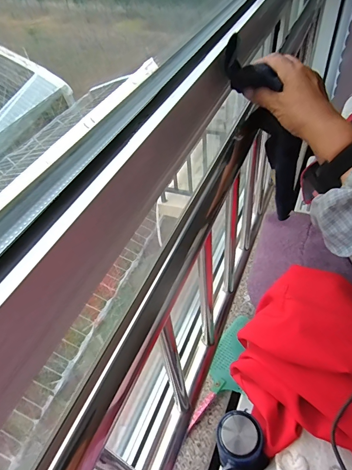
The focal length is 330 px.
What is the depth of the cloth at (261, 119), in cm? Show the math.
Endpoints: (234, 34), (295, 203)
Real size ≈ 25.5 cm
Apparent size = √((295 − 234)² + (203 − 34)²) = 180 px
Distance from the camera = focal length × real size ÷ apparent size = 330 × 25.5 ÷ 180 = 46.8 cm
